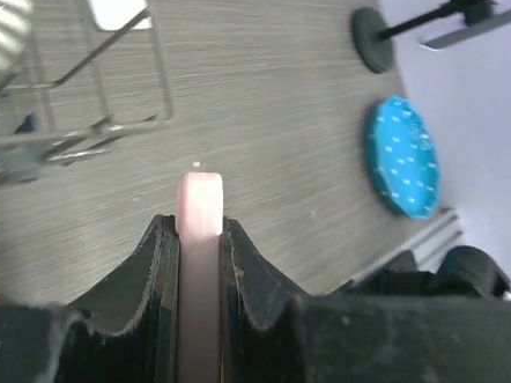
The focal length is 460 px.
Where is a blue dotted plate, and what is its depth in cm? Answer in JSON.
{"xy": [400, 151], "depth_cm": 72.4}
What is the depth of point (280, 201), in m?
0.53
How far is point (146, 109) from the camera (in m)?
0.43
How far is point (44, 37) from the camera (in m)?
0.37
